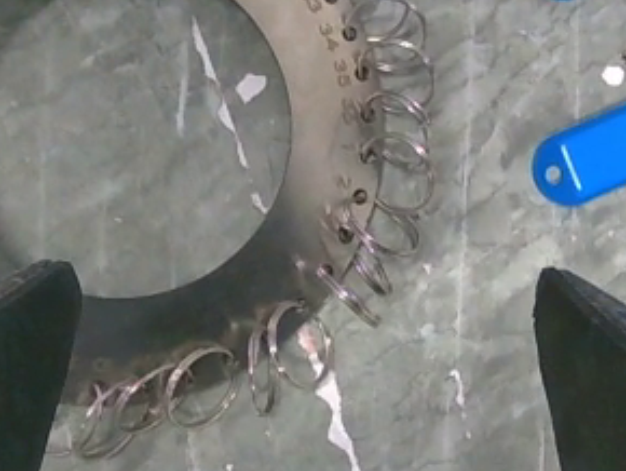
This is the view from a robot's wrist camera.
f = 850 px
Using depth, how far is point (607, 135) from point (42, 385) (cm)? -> 18.1
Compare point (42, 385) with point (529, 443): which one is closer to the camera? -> point (42, 385)
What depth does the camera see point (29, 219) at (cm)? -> 21.6
